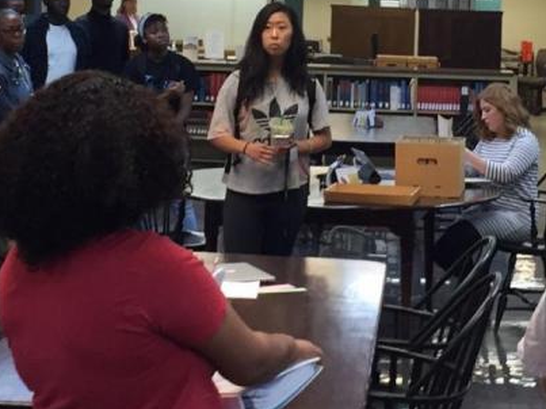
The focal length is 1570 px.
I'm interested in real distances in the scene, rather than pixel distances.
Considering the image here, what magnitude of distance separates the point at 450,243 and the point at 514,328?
570 millimetres

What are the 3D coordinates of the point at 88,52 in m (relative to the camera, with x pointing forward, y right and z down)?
(9.16, -1.08, -0.89)

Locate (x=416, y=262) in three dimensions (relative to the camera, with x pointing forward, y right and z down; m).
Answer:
(8.97, 0.82, 0.33)

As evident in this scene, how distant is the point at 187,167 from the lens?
210cm

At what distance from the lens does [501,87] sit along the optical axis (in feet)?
23.1

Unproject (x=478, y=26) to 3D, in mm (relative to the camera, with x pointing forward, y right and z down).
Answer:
(12260, 1608, -1392)

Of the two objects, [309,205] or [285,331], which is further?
[309,205]

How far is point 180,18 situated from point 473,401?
37.8 ft

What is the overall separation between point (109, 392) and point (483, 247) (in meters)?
2.57

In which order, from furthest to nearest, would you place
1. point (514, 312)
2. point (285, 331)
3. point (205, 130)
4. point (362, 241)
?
point (205, 130)
point (362, 241)
point (514, 312)
point (285, 331)

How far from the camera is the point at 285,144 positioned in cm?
553

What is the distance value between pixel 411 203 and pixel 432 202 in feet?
0.65

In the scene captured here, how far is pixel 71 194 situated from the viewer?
189cm

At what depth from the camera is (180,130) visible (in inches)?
78.3

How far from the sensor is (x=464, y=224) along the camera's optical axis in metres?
6.83

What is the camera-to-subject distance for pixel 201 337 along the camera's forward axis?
6.23 ft

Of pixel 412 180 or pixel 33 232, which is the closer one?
pixel 33 232

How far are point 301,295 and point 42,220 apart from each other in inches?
83.1

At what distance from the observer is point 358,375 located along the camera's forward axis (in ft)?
10.0

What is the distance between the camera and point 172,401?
191cm

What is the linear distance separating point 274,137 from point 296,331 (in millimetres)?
2099

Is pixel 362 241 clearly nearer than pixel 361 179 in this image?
No

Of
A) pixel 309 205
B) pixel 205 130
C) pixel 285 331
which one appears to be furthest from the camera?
pixel 205 130
